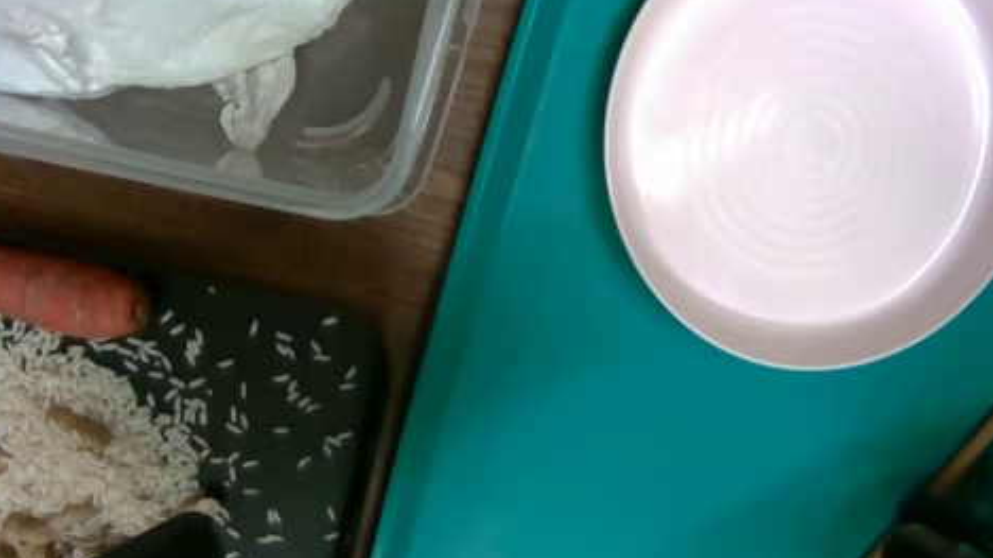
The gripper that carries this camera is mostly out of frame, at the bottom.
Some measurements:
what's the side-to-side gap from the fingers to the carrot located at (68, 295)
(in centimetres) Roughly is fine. left: 17 cm
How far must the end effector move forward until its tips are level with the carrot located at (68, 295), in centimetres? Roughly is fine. 15 cm
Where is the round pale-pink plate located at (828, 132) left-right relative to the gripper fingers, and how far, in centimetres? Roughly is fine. right: 12 cm
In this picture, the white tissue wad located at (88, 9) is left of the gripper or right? left
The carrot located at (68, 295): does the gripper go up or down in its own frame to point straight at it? down
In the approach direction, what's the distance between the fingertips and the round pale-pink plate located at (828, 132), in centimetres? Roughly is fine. 22 cm
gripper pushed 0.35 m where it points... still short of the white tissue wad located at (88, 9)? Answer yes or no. no
